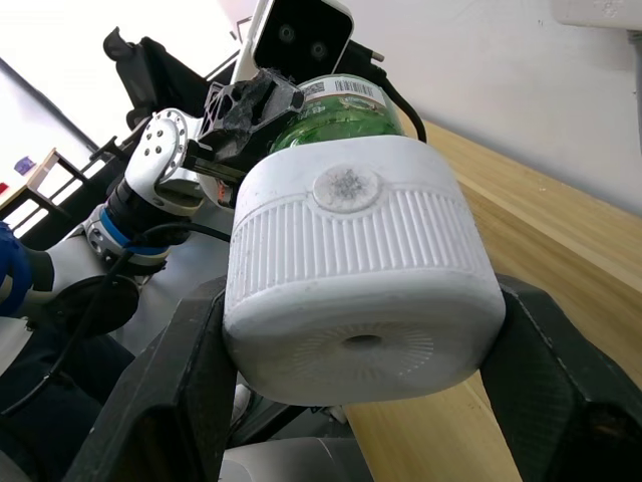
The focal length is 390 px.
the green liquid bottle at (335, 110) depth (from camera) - 11.1 centimetres
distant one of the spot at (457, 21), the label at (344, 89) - the spot at (457, 21)
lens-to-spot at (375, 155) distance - 8.2 centimetres
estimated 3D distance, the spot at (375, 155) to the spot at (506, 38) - 33.4 centimetres
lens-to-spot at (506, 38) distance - 33.5 centimetres
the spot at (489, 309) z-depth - 7.1 centimetres
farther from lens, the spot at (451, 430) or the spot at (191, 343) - the spot at (451, 430)
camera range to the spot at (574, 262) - 32.1 centimetres
